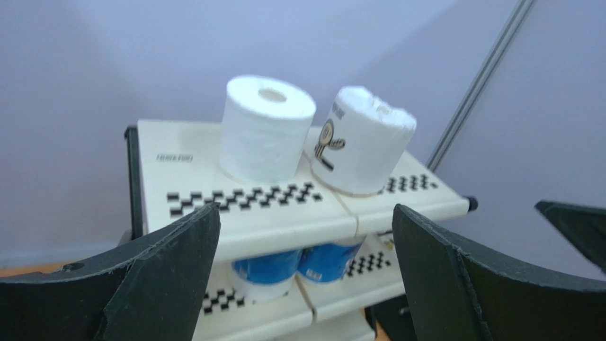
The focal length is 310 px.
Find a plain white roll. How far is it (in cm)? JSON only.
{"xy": [270, 108], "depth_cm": 33.8}
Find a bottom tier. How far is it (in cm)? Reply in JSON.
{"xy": [343, 328], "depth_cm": 70.2}
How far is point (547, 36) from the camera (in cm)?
74.3
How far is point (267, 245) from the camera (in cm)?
31.6
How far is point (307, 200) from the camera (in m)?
0.384
